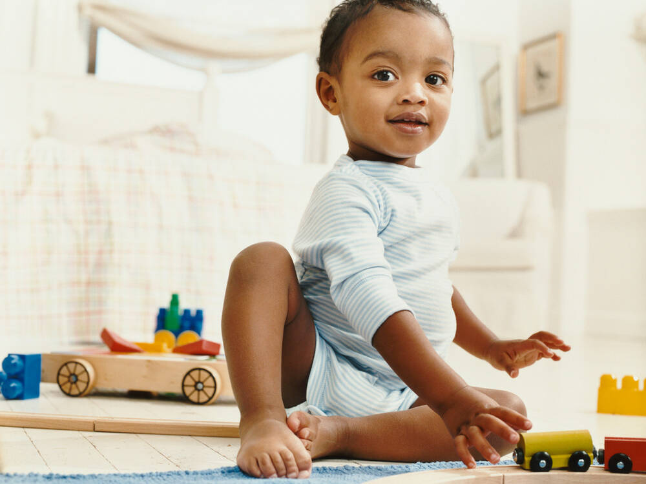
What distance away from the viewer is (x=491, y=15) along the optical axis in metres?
4.06

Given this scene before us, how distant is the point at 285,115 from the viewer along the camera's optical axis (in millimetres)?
3928

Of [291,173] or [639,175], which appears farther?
[639,175]

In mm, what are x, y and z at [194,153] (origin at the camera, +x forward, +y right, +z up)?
(2424, -411, 283)

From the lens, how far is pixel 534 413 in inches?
46.3

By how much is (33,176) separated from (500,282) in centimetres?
181

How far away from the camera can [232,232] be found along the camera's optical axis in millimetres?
2146

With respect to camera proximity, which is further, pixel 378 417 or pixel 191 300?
pixel 191 300

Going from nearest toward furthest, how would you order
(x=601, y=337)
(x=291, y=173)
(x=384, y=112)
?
(x=384, y=112) < (x=291, y=173) < (x=601, y=337)

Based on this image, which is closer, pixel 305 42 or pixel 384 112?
pixel 384 112

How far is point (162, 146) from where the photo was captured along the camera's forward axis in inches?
94.7

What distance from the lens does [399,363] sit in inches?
26.6

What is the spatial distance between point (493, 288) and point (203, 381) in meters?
2.05

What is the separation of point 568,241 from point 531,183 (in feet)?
1.68

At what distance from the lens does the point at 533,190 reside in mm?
3215

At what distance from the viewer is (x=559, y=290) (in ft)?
11.9

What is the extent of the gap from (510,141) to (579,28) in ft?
2.05

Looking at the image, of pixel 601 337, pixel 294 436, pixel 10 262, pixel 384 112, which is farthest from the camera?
pixel 601 337

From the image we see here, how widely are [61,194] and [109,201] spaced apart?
0.12m

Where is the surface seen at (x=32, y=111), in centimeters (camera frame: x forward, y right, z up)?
(341, -130, 58)

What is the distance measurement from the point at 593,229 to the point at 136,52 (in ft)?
7.70

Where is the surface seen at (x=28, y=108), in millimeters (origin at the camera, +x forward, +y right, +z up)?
(3406, -1322, 601)

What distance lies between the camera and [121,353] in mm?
1231
